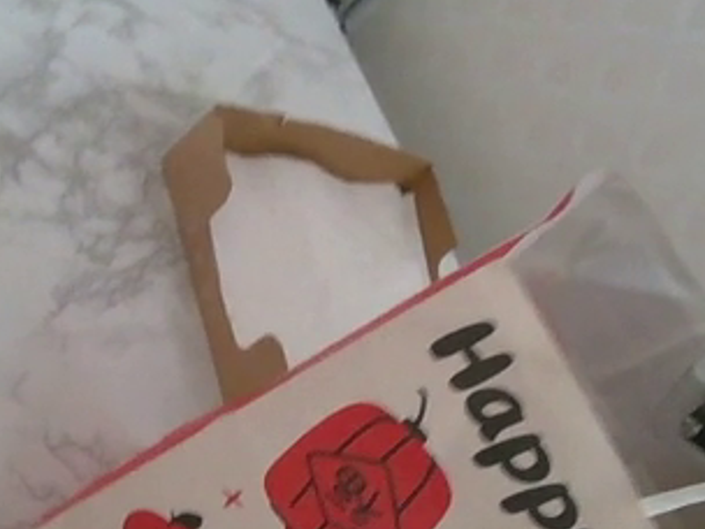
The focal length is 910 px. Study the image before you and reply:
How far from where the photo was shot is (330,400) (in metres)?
0.24

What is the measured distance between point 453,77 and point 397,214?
0.20 meters

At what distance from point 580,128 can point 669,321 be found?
0.47 metres

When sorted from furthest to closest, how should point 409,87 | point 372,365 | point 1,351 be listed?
point 409,87
point 1,351
point 372,365

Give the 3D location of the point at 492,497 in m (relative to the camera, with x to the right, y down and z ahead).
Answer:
(0.035, 0.058, 0.226)

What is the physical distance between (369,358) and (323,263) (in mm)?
350

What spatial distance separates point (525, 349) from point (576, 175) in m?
0.57

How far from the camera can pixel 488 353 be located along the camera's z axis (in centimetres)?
21.5

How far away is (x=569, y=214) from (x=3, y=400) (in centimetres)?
26.0

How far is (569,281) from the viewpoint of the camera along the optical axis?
31.3cm

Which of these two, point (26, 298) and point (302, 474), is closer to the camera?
point (302, 474)

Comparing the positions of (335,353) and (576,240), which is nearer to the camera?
(335,353)

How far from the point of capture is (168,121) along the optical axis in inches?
22.84

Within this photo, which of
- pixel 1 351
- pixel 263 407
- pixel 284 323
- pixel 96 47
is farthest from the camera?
pixel 96 47

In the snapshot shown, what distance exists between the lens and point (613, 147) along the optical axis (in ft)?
2.43

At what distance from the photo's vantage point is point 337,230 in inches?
23.96

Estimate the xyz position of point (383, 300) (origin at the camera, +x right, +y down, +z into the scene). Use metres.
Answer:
(0.020, 0.025, 0.609)

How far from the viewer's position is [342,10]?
0.86 meters

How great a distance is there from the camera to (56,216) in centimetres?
47.7

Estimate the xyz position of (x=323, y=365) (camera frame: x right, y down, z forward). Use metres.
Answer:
(-0.008, 0.027, 0.238)

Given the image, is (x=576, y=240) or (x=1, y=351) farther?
(x=1, y=351)

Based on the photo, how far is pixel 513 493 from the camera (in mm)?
223

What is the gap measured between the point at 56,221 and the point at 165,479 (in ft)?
0.77
